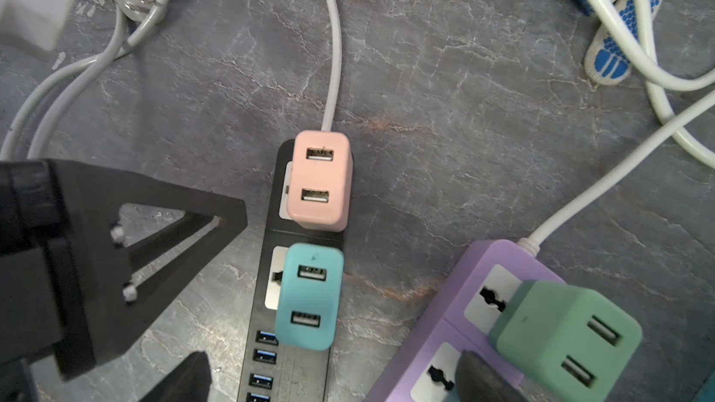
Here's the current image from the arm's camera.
### To drag the black power strip at column 280, row 401 away from the purple power strip at column 403, row 396, should I pull it rightward in the picture?
no

### From the camera's view, can you rule out the purple power strip at column 403, row 396 being to the right of the black power strip at column 280, row 401?
no

